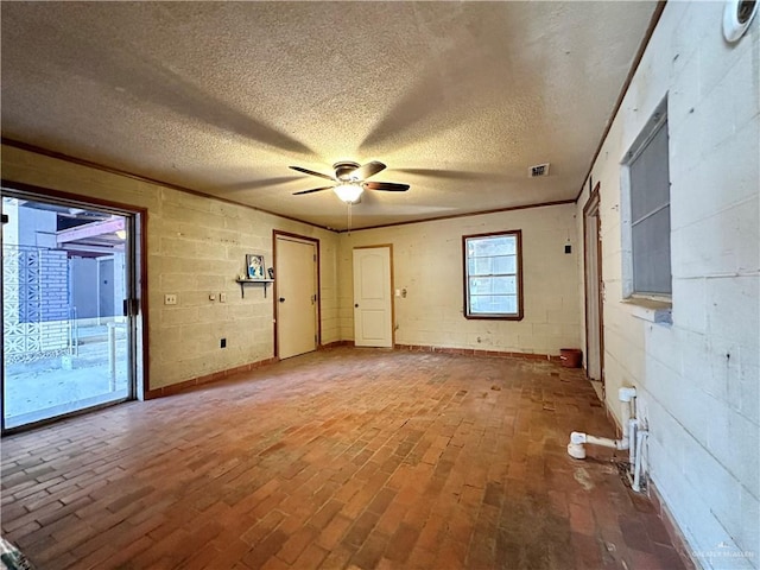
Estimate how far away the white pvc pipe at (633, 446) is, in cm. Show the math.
Opposite edges: (633, 418), (633, 469)
True size: about 29.9 cm
Size in the image = 469 - 418 = 51 px
Focal length: about 310 px
Distance = focal length * true size / size in the image = 310 * 29.9 / 51 = 181.7 cm
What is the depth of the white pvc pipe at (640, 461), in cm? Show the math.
Opposite edges: (641, 429), (638, 492)
True size: about 35.1 cm
Size in the image = sqrt((641 - 638)^2 + (492 - 429)^2) = 63 px
Distance = focal length * true size / size in the image = 310 * 35.1 / 63 = 172.7 cm
